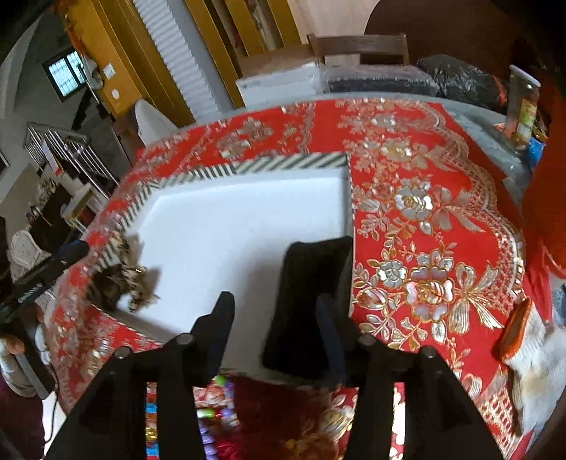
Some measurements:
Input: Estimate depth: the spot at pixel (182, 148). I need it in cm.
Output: 47.8 centimeters
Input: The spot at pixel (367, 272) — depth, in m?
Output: 0.176 meters
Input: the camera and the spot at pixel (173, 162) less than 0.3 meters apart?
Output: Nope
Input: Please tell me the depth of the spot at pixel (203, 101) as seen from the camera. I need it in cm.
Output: 96.7 centimeters
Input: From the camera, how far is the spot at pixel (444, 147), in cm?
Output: 23.4 centimeters
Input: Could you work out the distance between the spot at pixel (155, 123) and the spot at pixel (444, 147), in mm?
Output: 1240 millimeters
